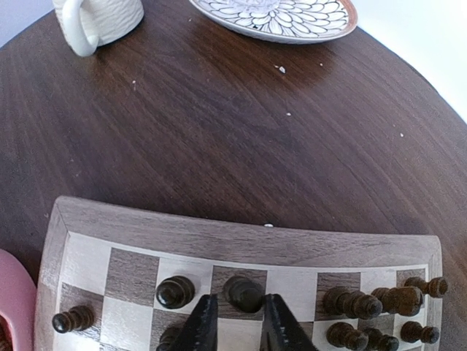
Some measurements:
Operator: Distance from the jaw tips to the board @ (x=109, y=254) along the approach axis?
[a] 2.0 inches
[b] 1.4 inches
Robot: b
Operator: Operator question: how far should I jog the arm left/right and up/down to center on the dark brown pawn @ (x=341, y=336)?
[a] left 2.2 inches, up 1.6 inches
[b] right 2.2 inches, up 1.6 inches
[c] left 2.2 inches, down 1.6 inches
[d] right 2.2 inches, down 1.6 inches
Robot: d
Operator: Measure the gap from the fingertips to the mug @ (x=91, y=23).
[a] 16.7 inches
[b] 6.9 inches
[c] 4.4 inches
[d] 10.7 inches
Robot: d
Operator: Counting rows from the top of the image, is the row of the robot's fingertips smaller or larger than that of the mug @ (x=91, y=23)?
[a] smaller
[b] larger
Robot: b
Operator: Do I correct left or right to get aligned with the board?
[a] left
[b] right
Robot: a
